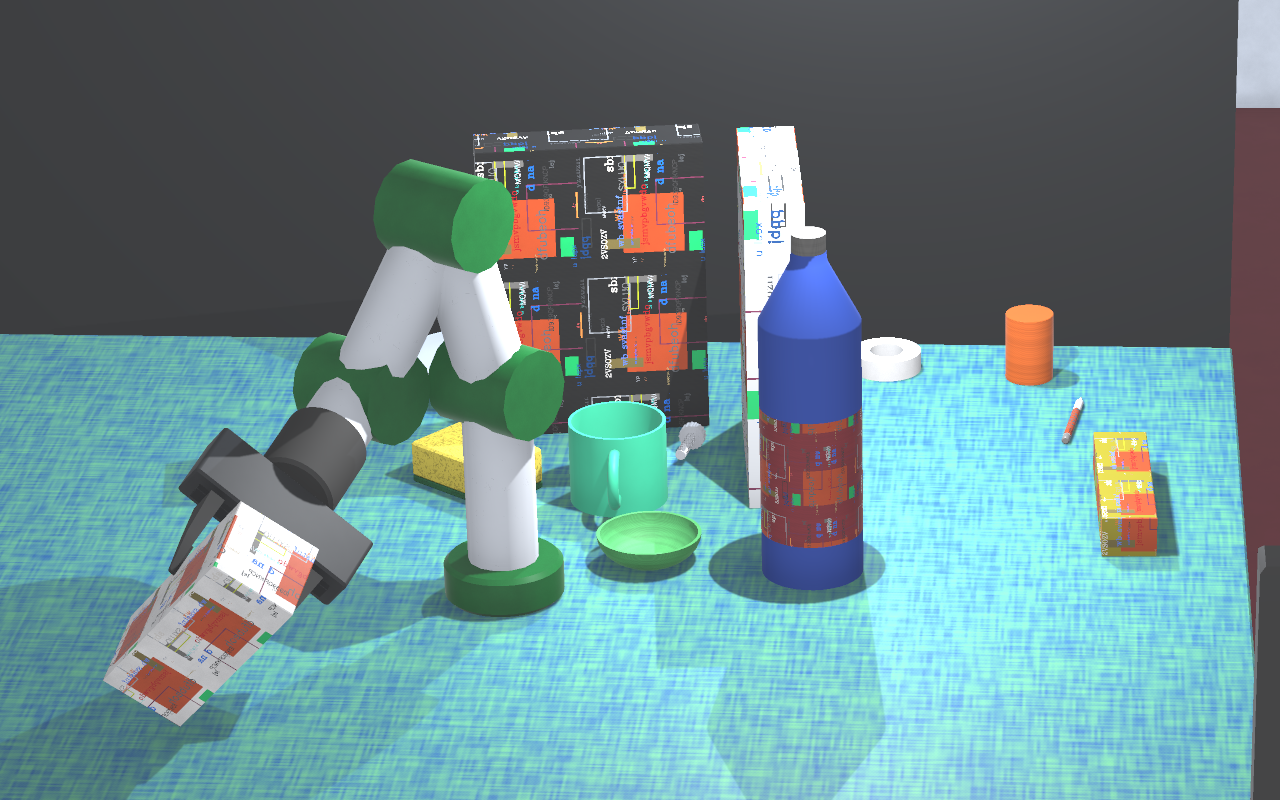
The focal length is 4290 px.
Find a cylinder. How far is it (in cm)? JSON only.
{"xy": [1029, 345], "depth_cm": 407.2}
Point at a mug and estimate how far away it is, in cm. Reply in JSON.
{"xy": [617, 458], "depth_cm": 379.2}
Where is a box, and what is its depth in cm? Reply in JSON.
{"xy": [609, 261], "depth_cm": 395.0}
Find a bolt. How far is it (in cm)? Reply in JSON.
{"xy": [690, 439], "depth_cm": 395.2}
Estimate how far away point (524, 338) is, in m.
3.973
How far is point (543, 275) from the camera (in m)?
3.951
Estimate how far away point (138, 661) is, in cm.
340.0
